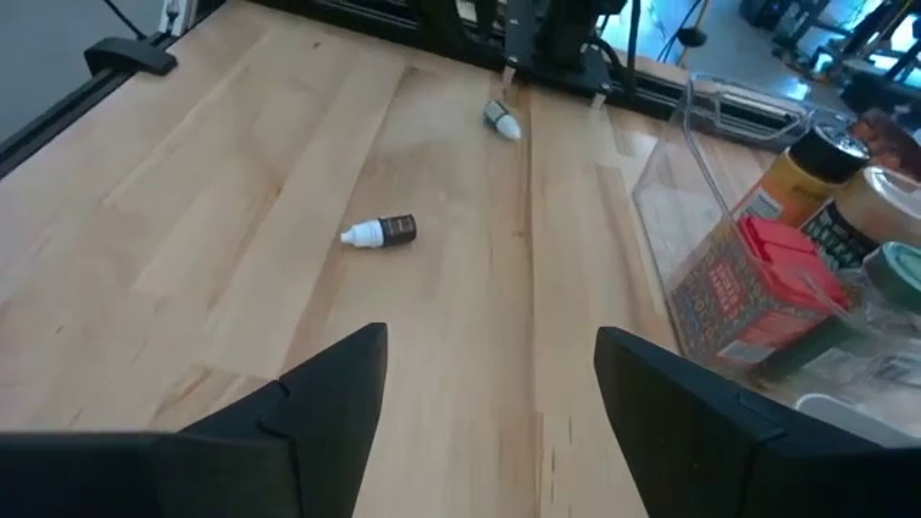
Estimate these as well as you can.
Right now, the dark lid at 829,153 is 13.4 inches from the gripper tips.
To touch the green-lidded jar at 836,347, the robot must shift its gripper 8.0 inches to the right, 3.2 inches down and 5.2 inches forward.
